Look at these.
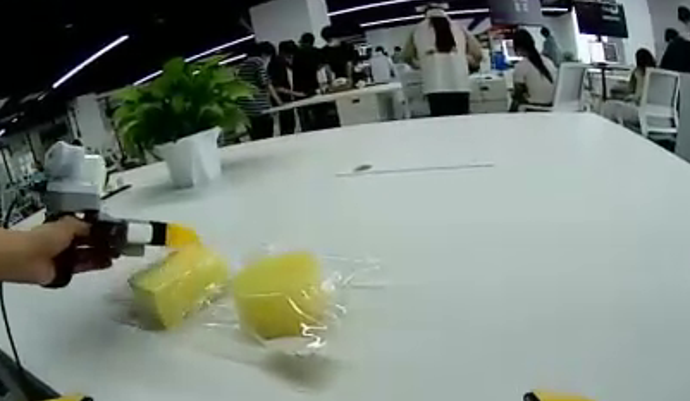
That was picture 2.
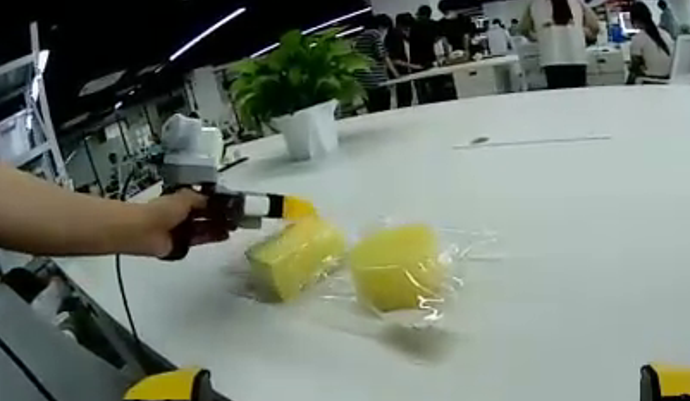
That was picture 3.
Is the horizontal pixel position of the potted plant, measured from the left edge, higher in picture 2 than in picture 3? No.
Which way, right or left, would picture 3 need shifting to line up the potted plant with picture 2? Left.
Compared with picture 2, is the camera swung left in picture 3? Yes.
